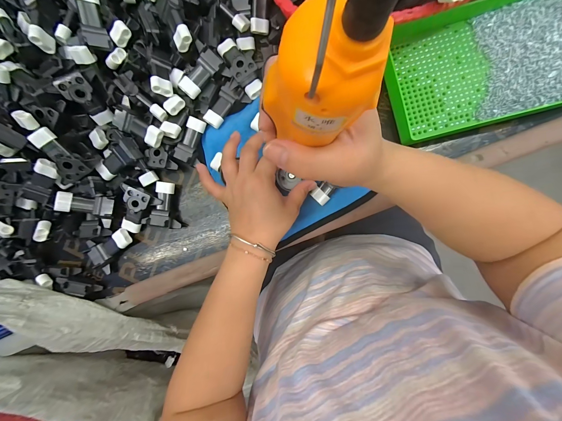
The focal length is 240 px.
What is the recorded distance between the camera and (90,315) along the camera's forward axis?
340mm

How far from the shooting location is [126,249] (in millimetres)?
360

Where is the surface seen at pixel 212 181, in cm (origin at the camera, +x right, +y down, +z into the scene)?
(-8.3, -3.4, 29.2)

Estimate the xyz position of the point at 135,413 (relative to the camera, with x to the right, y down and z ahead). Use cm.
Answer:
(-31.6, 44.3, 52.7)

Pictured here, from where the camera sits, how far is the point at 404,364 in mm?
194

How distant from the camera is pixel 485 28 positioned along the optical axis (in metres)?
0.311

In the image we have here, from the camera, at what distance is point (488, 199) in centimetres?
20.5

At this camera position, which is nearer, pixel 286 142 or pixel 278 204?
pixel 286 142

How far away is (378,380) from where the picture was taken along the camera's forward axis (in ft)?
0.642

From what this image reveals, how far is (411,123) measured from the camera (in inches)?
12.70

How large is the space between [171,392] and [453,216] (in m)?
0.339

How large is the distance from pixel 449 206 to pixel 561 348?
119 mm

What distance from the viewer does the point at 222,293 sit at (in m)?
0.269

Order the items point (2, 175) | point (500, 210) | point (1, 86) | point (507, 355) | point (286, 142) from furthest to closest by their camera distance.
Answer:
point (2, 175)
point (1, 86)
point (500, 210)
point (507, 355)
point (286, 142)

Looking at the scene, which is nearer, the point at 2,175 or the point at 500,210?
the point at 500,210

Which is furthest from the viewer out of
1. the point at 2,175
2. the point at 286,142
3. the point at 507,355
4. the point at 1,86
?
the point at 2,175

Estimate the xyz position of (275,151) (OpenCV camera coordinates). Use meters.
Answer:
(-0.003, -0.034, 0.138)

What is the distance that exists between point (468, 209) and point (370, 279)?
0.141 meters

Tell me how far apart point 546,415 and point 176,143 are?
415 mm

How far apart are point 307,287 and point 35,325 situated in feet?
1.149

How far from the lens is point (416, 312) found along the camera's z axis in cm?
23.0

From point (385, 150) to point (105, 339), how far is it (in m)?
0.452
